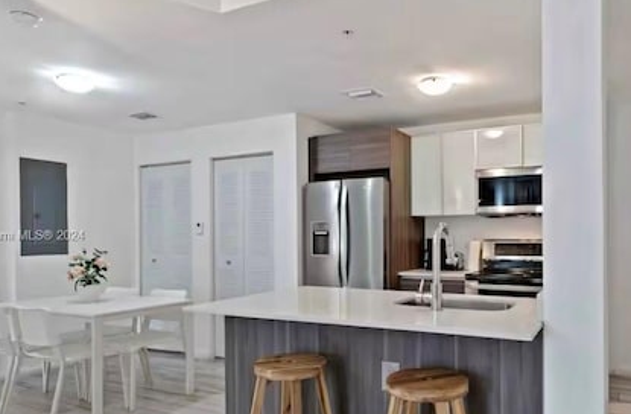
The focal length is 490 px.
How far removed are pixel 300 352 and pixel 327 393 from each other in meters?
0.24

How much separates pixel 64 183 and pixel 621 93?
197 inches

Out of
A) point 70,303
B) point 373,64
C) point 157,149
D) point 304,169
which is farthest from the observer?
point 157,149

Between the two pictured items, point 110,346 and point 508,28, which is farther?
point 110,346

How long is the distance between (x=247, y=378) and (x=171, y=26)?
182cm

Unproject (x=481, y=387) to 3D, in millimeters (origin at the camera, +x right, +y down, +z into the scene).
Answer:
(638, 694, 1790)

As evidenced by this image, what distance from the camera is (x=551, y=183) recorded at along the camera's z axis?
1.59 meters

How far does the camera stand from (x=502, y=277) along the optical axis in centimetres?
386

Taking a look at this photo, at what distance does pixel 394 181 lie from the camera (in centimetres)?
440

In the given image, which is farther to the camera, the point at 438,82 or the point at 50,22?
the point at 438,82

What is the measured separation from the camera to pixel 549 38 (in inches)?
64.0

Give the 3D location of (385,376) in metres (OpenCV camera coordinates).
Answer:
(0.30, 0.72, 2.04)

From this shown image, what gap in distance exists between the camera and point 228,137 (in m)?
5.07

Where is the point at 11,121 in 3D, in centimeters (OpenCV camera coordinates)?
(-260, -73, 474)

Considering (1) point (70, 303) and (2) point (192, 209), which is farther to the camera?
(2) point (192, 209)

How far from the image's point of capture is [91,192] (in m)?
5.33

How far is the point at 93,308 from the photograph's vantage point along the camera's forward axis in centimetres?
365

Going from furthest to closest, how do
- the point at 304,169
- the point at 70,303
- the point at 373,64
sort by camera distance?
the point at 304,169 > the point at 70,303 > the point at 373,64

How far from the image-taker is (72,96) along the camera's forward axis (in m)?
4.24

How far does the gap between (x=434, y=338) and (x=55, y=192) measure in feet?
14.0

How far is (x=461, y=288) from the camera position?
405 cm

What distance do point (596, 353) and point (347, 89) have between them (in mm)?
2742

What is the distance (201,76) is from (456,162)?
225 centimetres
